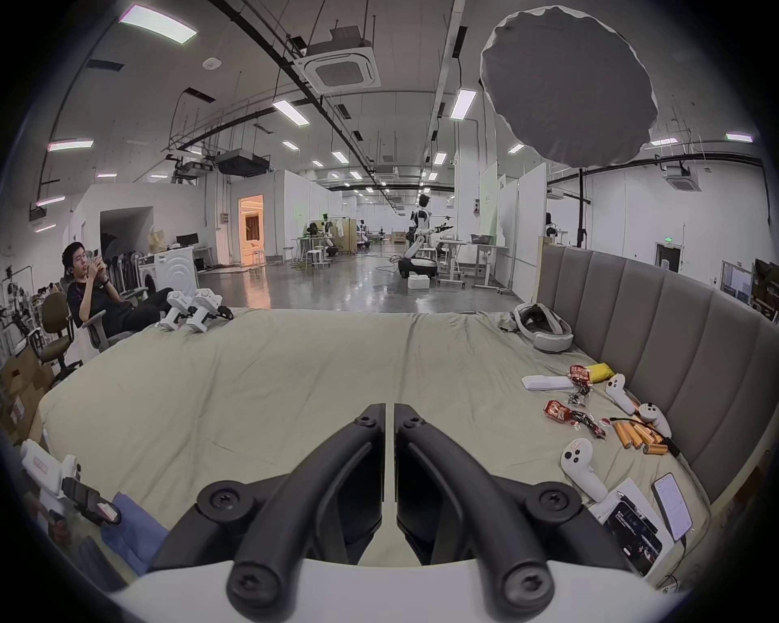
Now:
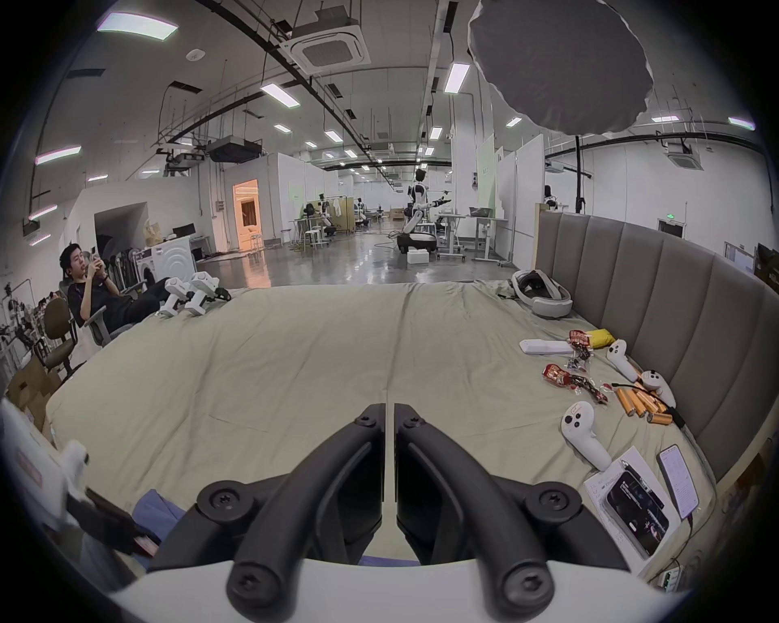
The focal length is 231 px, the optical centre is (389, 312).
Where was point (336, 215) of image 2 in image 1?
[338, 236]
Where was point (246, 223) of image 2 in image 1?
[249, 237]
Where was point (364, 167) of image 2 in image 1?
[368, 189]
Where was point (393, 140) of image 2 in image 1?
[398, 164]
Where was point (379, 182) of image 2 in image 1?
[382, 205]
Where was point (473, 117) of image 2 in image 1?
[477, 144]
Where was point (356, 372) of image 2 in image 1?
[363, 406]
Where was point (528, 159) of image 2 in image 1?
[530, 186]
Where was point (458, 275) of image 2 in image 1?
[458, 302]
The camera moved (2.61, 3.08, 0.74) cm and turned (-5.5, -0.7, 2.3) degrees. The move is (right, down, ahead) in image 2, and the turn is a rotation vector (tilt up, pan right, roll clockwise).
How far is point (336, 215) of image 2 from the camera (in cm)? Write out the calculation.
Match in image 1: (338, 236)
Lens distortion: small
Without the rotation = (338, 236) rotated by (5.5, 0.7, -2.3) degrees = (336, 213)
Disparity in y = 213 - 215 = -2 px, too small to triangulate
Depth by eye ≈ 652.4 cm
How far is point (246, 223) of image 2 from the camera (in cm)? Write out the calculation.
Match in image 1: (249, 237)
Lens distortion: too large to triangulate
Depth by eye ≈ 630.4 cm
